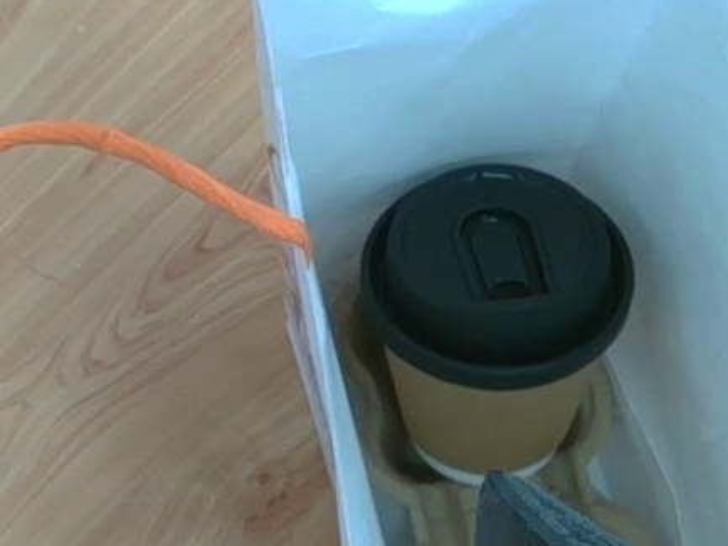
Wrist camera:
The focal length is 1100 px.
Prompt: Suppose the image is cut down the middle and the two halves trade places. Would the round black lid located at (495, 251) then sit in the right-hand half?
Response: no

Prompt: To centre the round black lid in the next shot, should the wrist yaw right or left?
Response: right

